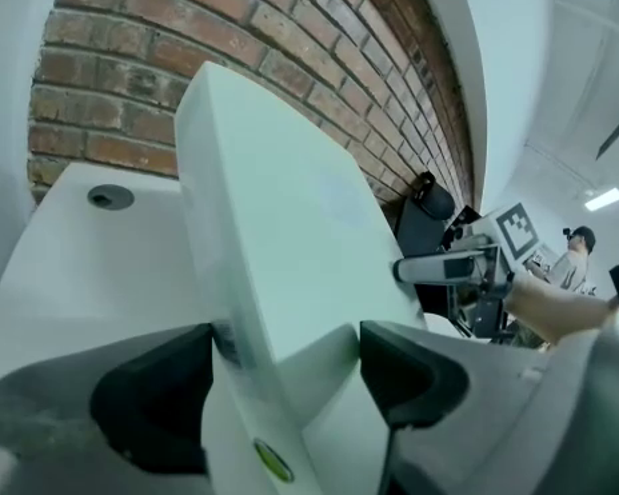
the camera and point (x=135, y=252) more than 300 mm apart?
no
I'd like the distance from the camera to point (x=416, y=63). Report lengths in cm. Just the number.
41.1
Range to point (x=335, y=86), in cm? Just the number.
35.8
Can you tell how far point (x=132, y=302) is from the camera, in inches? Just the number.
5.5
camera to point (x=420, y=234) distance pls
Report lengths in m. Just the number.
0.915
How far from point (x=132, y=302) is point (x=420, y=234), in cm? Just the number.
104.1
